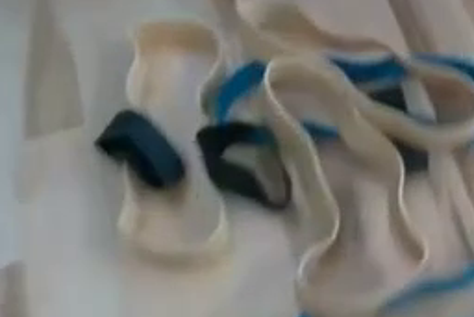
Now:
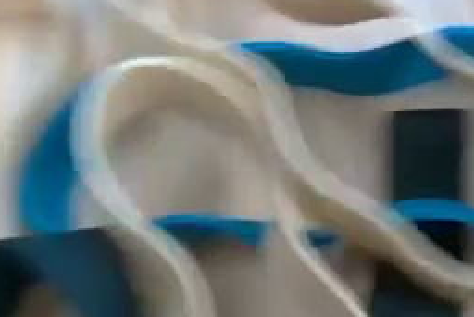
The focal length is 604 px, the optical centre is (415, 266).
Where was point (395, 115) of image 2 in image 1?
[378, 86]
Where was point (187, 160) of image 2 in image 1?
[284, 104]
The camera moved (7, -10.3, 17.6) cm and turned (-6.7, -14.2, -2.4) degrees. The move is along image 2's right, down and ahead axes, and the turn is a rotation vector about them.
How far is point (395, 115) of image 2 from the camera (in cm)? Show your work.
In image 1: (378, 86)
Lens distortion: small
Corrected for the turn = (378, 86) rotated by (6.7, 14.2, 2.4) degrees = (541, 3)
Parallax in x = 541 - 395 = 146 px
Pixels from centre = 541 - 415 = 126 px
Depth = (focal length × move right - pixels from centre × move ahead) / parallax = (604 × 7 - 126 × 17.6) / 146 = (4228 - 2217.6) / 146 = 2010.4 / 146 = 13.8 cm
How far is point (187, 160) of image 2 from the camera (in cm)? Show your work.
In image 1: (284, 104)
Lens distortion: small
Corrected for the turn = (284, 104) rotated by (6.7, 14.2, 2.4) degrees = (442, 27)
Parallax in x = 442 - 187 = 255 px
Pixels from centre = 442 - 415 = 27 px
Depth = (focal length × move right - pixels from centre × move ahead) / parallax = (604 × 7 - 27 × 17.6) / 255 = (4228 - 475.2) / 255 = 3752.8 / 255 = 14.7 cm
